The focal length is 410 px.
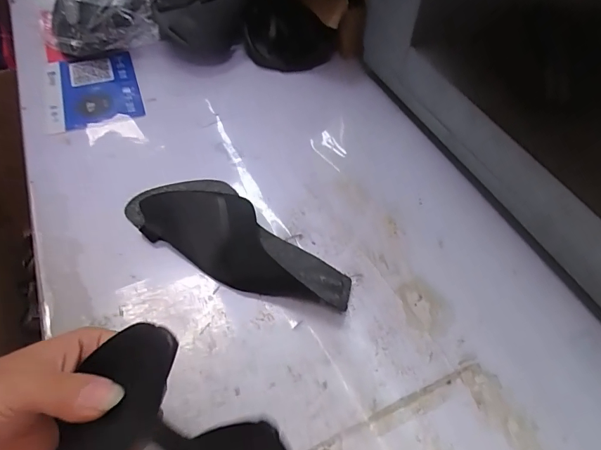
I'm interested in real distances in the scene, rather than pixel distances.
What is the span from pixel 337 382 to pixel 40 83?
592mm

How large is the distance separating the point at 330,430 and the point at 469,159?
0.324 metres

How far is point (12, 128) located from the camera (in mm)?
1107

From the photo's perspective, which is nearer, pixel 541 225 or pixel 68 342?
pixel 68 342

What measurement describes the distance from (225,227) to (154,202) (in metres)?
0.090

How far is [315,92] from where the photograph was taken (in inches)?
26.91

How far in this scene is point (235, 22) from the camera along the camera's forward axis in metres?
0.593

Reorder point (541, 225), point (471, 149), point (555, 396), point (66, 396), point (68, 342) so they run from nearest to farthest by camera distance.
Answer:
point (66, 396), point (68, 342), point (555, 396), point (541, 225), point (471, 149)

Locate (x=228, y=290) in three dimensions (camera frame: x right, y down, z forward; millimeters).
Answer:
(-69, 63, 394)

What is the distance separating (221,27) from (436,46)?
0.335 meters

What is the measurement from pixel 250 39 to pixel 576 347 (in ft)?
1.890

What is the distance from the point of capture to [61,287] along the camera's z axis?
385mm

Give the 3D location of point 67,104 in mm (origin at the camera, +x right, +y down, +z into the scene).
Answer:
(-334, -172, 577)

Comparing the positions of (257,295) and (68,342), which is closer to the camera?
(68,342)

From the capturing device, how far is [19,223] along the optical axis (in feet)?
3.595

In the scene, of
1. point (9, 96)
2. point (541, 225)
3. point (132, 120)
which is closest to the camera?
point (541, 225)

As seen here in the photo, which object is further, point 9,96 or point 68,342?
point 9,96

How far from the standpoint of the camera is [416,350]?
366 millimetres

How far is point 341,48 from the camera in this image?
0.622 m

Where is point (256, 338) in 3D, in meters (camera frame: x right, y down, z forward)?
(-0.039, 0.103, 0.368)

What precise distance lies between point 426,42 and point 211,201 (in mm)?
301

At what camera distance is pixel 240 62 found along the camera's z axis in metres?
0.604

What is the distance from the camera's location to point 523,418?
333mm
